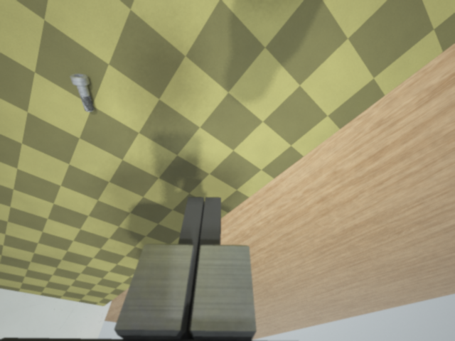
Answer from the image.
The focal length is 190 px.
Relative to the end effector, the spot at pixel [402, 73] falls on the right.
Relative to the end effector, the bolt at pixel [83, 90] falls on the left.
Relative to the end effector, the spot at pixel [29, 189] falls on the left.
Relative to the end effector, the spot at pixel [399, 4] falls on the right.
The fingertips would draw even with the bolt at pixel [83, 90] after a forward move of 6 cm.
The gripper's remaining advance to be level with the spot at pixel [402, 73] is 8 cm.
